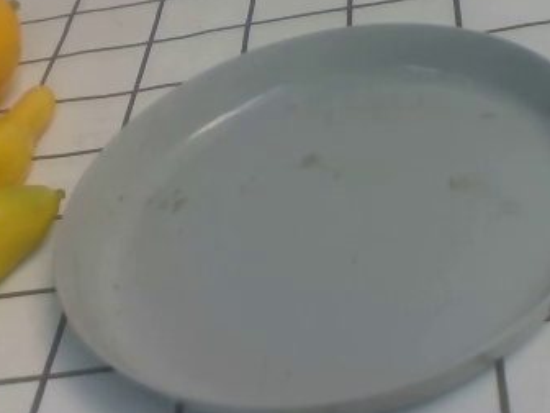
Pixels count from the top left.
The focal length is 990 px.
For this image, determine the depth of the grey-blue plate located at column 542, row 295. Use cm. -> Looks like 30.4cm.
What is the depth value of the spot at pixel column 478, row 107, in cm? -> 38.2cm from the camera.
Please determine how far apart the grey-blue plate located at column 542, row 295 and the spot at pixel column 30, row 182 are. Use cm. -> That's roughly 22.2cm.
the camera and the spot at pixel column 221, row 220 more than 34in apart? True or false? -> False
